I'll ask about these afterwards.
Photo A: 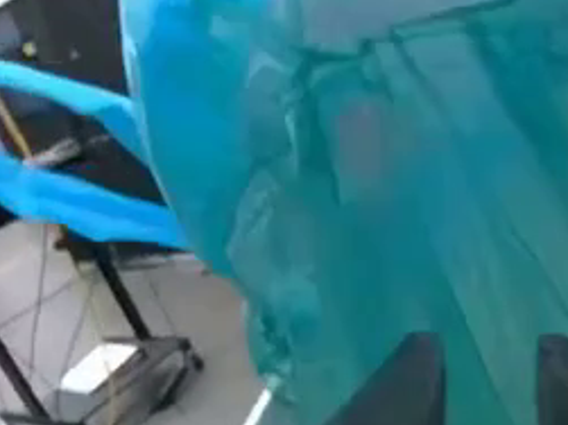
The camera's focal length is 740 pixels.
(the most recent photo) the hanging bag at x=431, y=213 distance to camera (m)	0.133
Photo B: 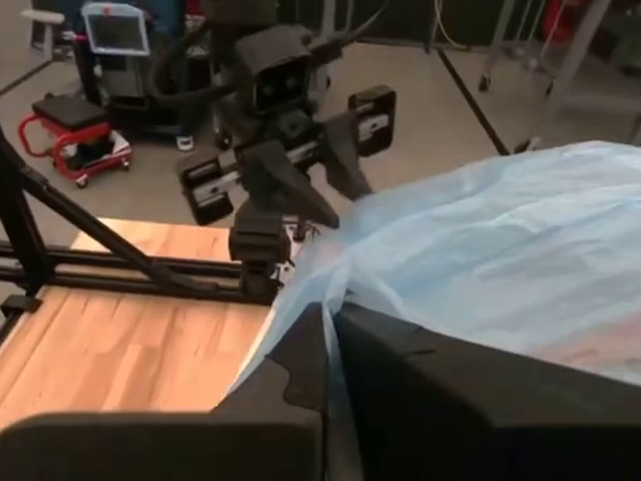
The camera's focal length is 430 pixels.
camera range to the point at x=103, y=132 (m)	2.174
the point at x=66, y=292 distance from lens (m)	0.676
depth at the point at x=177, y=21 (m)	2.151
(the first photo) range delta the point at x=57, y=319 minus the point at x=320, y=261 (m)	3.262
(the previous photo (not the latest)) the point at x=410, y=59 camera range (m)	0.127
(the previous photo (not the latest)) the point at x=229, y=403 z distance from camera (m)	2.722
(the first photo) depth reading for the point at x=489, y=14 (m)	0.123
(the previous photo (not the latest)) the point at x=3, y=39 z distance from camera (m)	2.731
